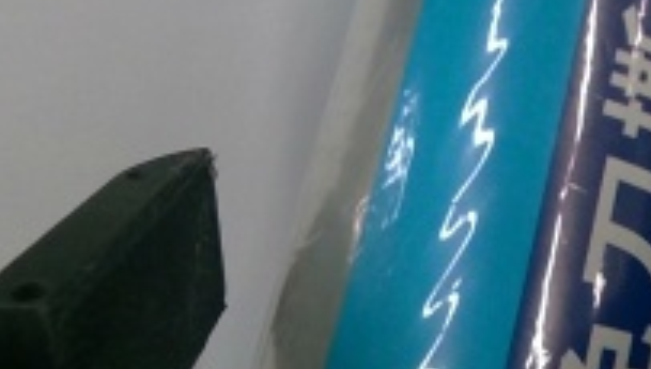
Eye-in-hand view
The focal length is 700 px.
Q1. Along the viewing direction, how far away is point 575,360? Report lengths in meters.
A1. Roughly 0.073m.

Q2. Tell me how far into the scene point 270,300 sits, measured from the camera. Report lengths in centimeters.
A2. Roughly 13.9cm.

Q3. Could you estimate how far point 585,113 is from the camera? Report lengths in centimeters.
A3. Roughly 7.6cm.

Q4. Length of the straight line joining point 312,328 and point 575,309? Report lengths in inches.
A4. Roughly 1.3in.

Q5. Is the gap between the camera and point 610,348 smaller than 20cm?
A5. Yes.

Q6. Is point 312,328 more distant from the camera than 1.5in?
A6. Yes.

